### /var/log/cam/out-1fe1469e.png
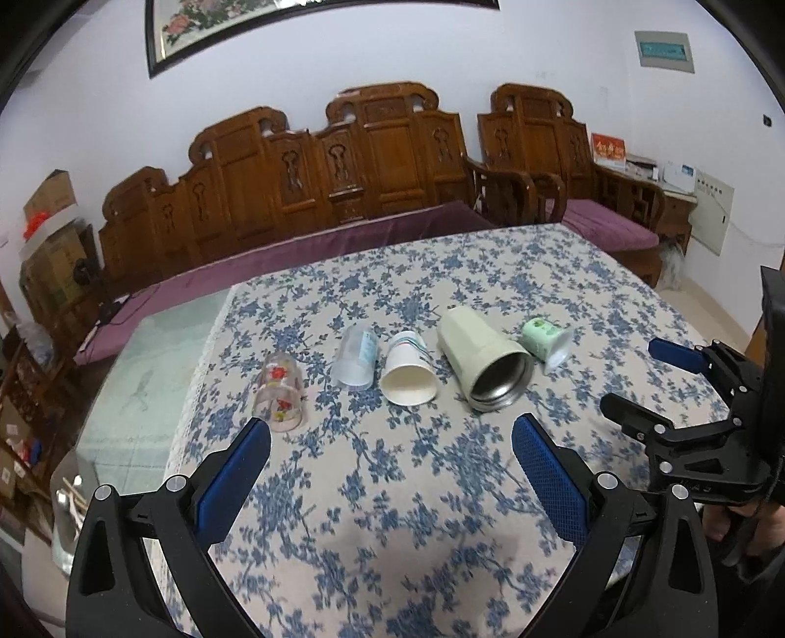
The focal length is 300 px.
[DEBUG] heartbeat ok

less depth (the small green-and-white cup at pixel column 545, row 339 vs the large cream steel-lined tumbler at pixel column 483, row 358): The large cream steel-lined tumbler.
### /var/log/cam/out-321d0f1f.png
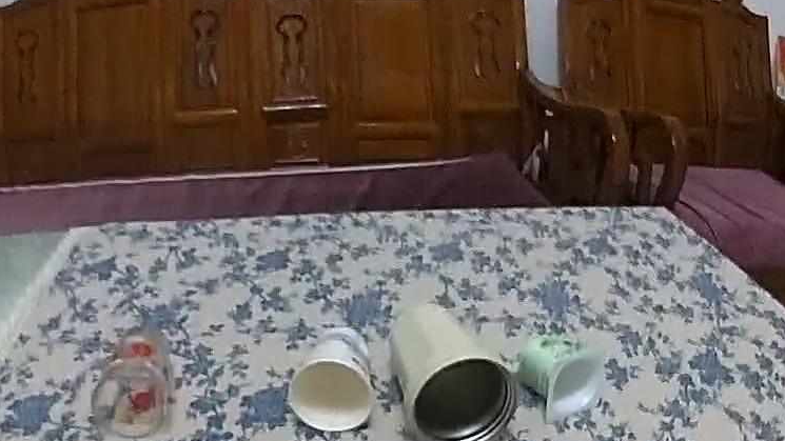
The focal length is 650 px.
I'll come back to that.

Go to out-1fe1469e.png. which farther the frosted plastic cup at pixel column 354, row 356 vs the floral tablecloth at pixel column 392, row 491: The frosted plastic cup.
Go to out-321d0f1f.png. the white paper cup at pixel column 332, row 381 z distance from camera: 21.3 inches.
